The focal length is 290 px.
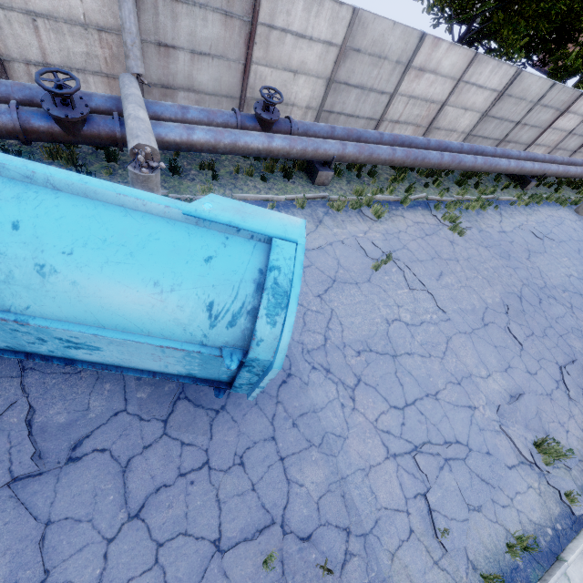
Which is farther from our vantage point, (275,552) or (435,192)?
(435,192)

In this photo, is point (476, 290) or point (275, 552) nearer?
point (275, 552)

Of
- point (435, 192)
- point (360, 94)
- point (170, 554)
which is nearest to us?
point (170, 554)

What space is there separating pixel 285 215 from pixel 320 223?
5017 mm

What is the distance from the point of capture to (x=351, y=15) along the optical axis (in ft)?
27.7

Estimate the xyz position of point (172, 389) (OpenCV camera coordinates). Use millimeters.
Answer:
(-1838, 1514, 4508)

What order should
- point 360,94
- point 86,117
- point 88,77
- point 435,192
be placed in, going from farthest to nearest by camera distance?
point 435,192, point 360,94, point 88,77, point 86,117

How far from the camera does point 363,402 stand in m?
5.41

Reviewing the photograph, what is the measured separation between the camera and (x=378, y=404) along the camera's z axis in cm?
548

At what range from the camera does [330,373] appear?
5543mm

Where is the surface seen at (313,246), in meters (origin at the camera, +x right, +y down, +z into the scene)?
(0.57, -1.16, 7.48)

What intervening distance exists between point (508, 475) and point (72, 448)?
7217mm

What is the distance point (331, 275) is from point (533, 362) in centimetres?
567

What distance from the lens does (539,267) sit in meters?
10.5

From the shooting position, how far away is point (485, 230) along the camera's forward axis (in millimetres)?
10914

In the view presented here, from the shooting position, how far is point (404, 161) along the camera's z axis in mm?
9828

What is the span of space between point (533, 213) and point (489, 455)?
41.4 feet

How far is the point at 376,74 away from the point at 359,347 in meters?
9.77

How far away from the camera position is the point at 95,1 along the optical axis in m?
6.45

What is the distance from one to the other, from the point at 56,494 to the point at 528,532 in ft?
23.6

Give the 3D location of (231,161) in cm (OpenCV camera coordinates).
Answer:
(-177, -384, 862)

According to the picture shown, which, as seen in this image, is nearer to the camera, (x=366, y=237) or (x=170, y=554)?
(x=170, y=554)

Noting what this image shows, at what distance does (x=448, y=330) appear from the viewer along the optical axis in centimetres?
720
